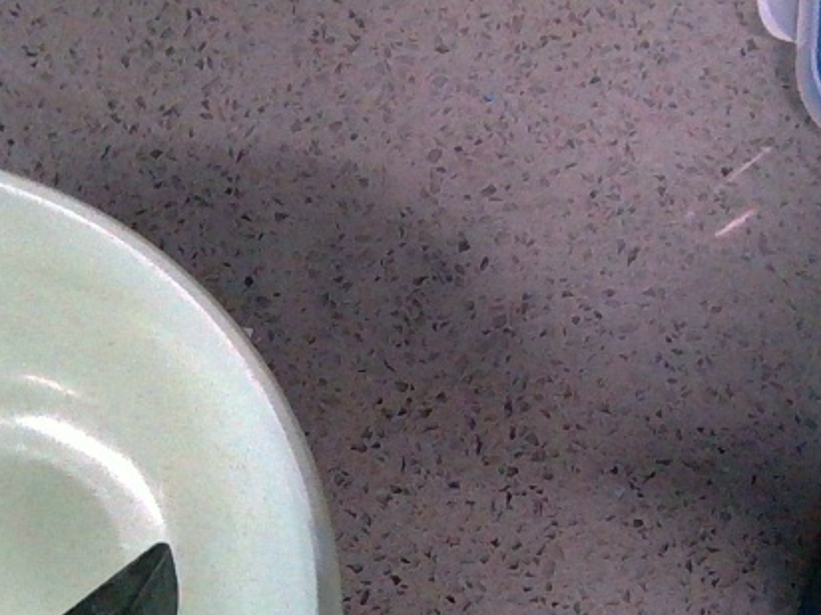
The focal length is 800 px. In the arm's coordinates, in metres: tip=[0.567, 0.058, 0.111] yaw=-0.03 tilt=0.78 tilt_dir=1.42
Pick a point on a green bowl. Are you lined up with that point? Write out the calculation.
Green bowl: pixel (22, 403)
Where the gripper would land, going straight down: (418, 572)
Error right in the image ≈ -0.079 m
Error up in the image ≈ 0.030 m
Image right, in the arm's axes = (cos(yaw), sin(yaw)) = (cos(-0.03), sin(-0.03)) = (1.000, -0.030)
Image up, in the arm's axes = (-sin(yaw), cos(yaw)) = (0.030, 1.000)
Move = error right · image right + error up · image up = -0.079 · (1.000, -0.030) + 0.030 · (0.030, 1.000) = (-0.078, 0.032) m
Target = tip + move = (0.567, 0.058) + (-0.078, 0.032) = (0.489, 0.090) m
Distance to move = √((-0.078)² + 0.032²) = 0.084 m
Lined up (within 0.02 m)? 0.084 ≥ 0.02, so no
